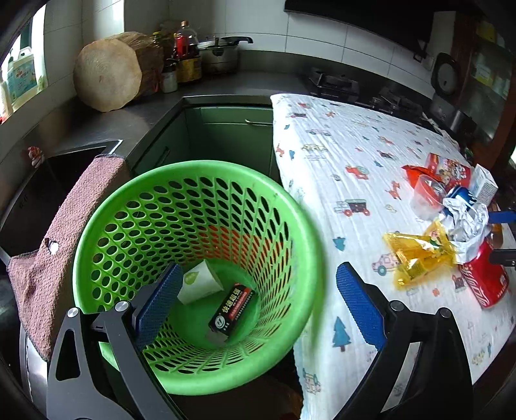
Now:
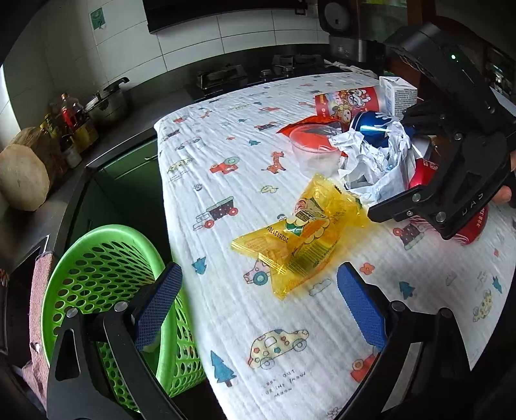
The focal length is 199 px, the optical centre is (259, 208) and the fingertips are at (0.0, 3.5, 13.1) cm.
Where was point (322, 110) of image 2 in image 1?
[432, 166]
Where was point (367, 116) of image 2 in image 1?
[462, 190]
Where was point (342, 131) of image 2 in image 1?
[444, 192]
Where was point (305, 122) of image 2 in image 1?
[421, 171]
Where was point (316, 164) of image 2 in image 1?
[419, 206]
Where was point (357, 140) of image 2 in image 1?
[462, 208]
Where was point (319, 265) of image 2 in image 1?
[416, 278]
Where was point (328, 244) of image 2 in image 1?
[425, 267]
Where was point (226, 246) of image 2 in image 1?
[362, 237]
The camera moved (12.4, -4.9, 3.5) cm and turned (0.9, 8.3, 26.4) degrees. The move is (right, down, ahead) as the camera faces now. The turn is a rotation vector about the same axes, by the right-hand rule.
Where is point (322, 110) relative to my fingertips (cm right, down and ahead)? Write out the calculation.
Same point in image 1: (432, 166)
Lens distortion: too large to triangulate
Depth: about 27.9 cm
Right of the camera: about 9.9 cm
Down from the camera: about -15.7 cm
Offset = (right, down, depth) - fingertips = (9.9, -15.7, 27.9) - (0.0, 3.5, 13.1) = (9.9, -19.2, 14.8) cm
Between the fingers? no
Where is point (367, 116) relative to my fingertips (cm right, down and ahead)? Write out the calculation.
Same point in image 1: (462, 190)
Lens distortion: too large to triangulate
Depth: about 20.6 cm
Right of the camera: about 13.6 cm
Down from the camera: about -11.7 cm
Offset = (right, down, depth) - fingertips = (13.6, -11.7, 20.6) - (0.0, 3.5, 13.1) = (13.6, -15.2, 7.5) cm
Between the fingers? no
